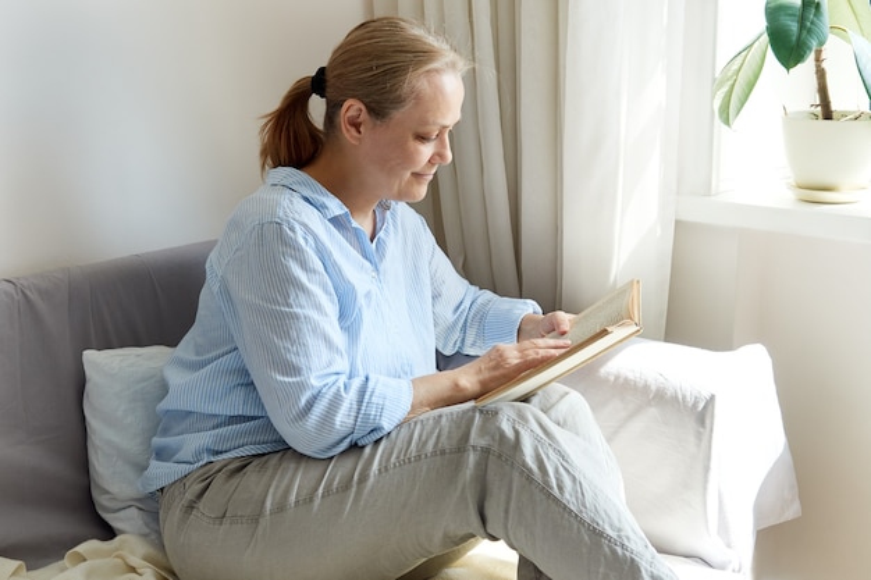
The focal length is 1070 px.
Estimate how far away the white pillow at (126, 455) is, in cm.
166.5
